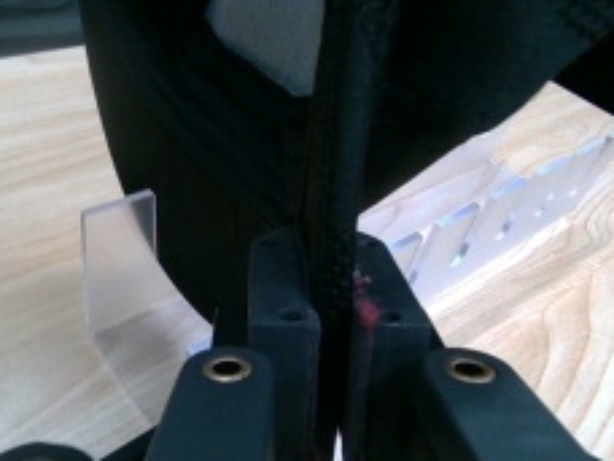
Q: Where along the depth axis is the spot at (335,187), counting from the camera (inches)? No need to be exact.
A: 3 inches.
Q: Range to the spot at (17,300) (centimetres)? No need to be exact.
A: 24 centimetres.
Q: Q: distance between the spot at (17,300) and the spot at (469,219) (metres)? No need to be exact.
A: 0.19 metres.
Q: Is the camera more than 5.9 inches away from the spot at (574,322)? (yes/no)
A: Yes.
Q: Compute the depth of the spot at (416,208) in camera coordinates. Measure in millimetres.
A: 352 millimetres.
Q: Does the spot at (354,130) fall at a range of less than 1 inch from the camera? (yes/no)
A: No.
